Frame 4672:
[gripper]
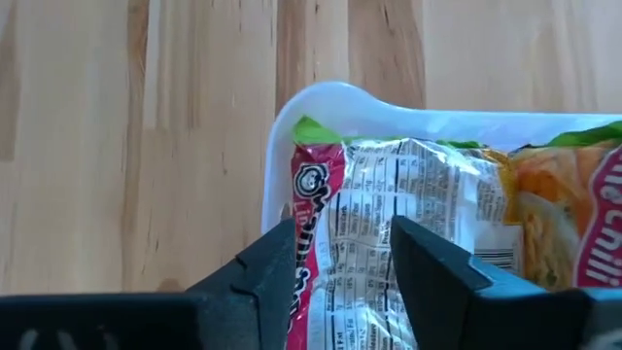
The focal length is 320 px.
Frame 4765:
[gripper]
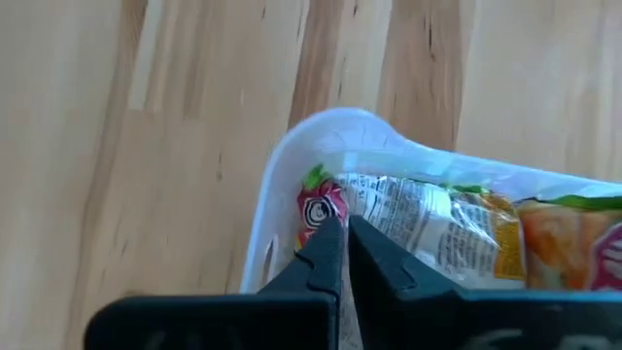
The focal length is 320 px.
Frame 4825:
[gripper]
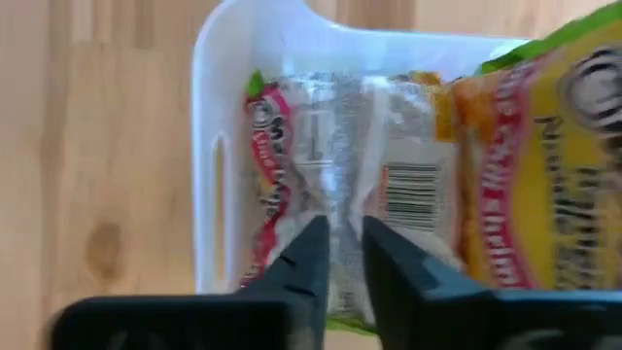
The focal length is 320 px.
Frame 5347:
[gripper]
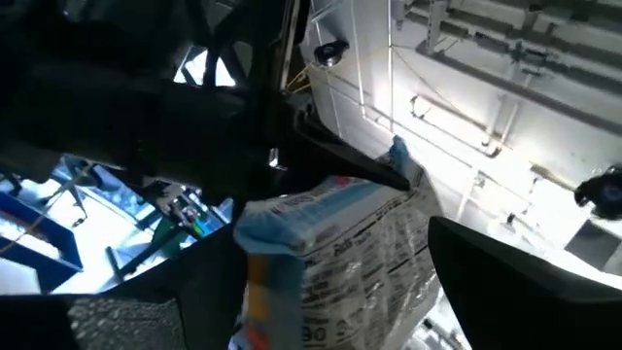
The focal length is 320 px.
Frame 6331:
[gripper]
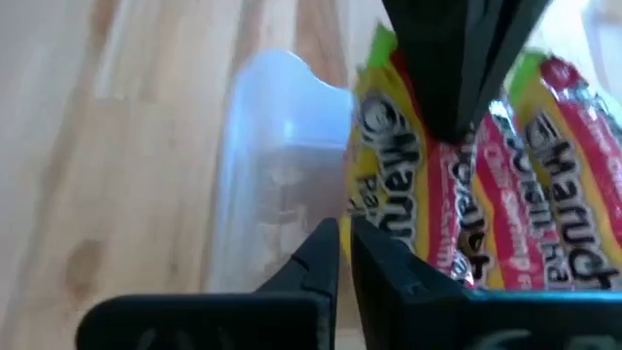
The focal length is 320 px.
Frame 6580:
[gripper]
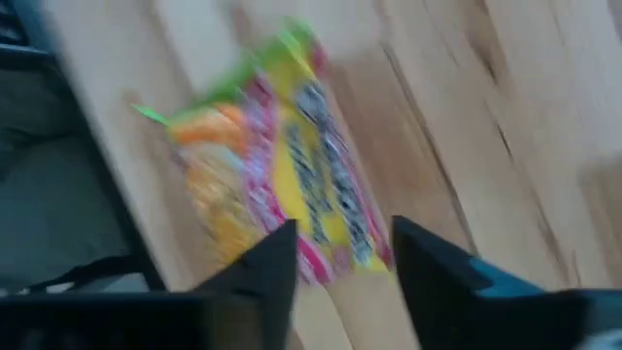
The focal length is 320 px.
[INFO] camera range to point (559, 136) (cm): 15.8
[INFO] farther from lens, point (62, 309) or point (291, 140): point (291, 140)
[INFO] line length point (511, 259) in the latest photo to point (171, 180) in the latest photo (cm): 22.9
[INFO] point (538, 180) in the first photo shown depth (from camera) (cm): 12.6
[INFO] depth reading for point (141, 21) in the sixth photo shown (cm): 21.8
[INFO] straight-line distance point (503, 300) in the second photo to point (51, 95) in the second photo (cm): 21.8
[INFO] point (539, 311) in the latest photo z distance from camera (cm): 4.3
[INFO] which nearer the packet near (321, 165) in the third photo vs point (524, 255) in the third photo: point (524, 255) in the third photo
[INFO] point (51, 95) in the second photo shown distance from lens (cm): 16.8
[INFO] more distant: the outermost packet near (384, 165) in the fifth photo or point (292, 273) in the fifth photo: outermost packet near (384, 165) in the fifth photo
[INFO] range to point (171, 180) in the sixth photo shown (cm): 23.5
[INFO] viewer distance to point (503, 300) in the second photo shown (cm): 3.5
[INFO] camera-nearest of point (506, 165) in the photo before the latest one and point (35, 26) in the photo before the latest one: point (506, 165) in the photo before the latest one
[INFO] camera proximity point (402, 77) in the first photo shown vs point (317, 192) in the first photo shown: point (317, 192) in the first photo shown
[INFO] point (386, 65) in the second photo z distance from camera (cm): 16.6
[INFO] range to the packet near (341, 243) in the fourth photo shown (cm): 12.7
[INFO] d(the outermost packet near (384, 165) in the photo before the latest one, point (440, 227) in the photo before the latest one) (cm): 2.8
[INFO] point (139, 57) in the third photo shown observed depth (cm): 16.1
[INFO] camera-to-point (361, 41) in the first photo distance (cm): 18.7
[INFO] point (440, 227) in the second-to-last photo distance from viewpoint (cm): 10.3
